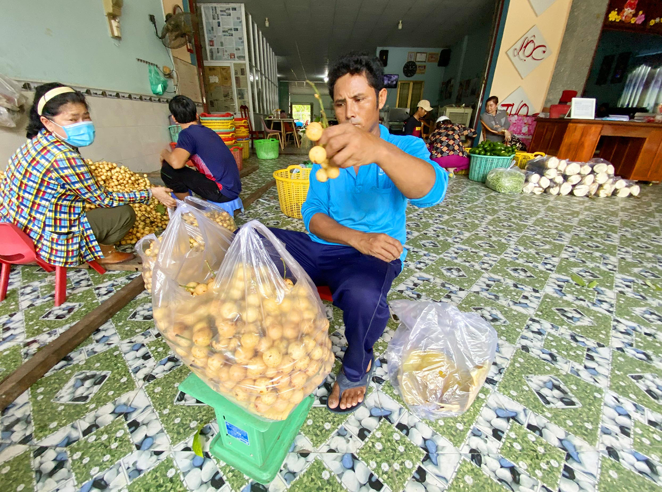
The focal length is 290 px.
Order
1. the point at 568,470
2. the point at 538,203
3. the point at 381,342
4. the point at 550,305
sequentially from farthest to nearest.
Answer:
the point at 538,203 > the point at 550,305 > the point at 381,342 > the point at 568,470

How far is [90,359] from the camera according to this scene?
1280mm

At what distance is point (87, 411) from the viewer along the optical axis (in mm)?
1055

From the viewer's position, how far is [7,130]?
217 centimetres

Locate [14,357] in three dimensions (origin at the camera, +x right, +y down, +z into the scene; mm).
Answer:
(-1406, 494, 1270)

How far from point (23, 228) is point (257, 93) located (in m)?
7.77

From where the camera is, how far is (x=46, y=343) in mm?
1336

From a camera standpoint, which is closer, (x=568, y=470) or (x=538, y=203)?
(x=568, y=470)

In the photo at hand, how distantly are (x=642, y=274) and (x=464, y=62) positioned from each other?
8.93 metres

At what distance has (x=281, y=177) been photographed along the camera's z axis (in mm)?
2727

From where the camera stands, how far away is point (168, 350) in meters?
1.33

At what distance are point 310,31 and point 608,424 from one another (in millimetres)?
10673

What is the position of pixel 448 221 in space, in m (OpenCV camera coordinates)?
(1.27, -0.26, 3.07)

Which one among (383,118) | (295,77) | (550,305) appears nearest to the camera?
(550,305)

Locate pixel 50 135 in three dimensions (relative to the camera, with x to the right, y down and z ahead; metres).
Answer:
(-1.52, -0.60, 1.55)

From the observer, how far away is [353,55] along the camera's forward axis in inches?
43.9

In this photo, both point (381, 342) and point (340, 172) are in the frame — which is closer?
point (340, 172)

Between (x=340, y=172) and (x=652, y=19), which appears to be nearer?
(x=340, y=172)

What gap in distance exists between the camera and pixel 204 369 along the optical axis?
30.3 inches

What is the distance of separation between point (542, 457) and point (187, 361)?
117 cm

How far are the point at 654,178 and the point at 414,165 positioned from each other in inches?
259

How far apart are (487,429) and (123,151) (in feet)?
13.4

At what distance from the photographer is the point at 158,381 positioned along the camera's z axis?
1186 millimetres
